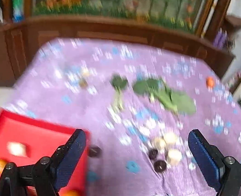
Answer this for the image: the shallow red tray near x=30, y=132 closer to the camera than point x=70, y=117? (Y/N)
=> Y
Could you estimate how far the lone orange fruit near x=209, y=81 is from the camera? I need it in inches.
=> around 21 inches
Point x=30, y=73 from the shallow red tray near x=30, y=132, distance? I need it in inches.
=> around 9 inches
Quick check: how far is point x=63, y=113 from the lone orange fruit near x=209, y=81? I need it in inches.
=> around 23 inches
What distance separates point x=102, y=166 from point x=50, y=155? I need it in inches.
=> around 4 inches
